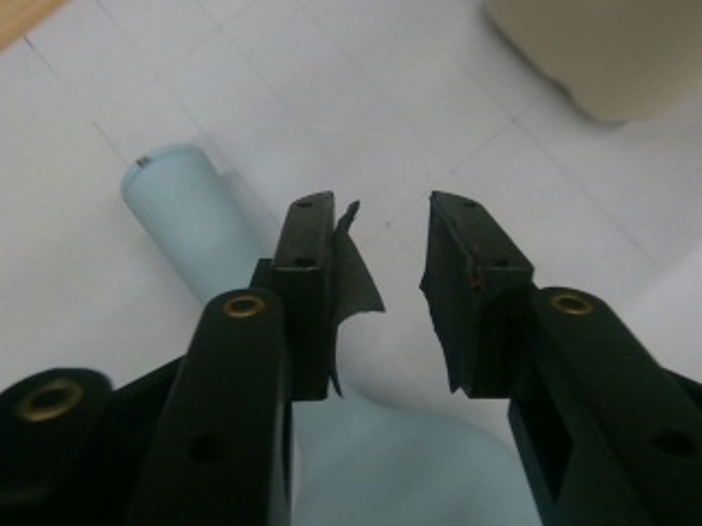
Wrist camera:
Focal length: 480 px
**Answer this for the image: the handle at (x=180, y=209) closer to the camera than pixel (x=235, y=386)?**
Nope

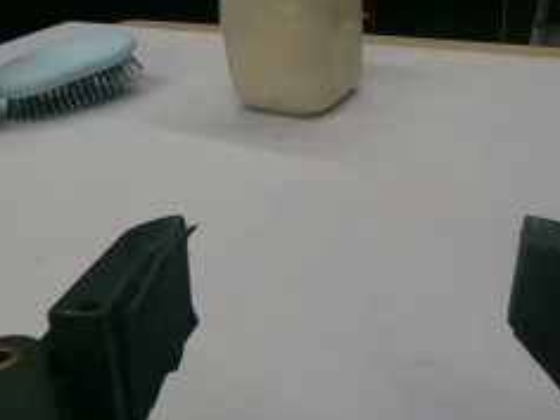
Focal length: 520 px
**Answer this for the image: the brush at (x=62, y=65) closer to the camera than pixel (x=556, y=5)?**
Yep

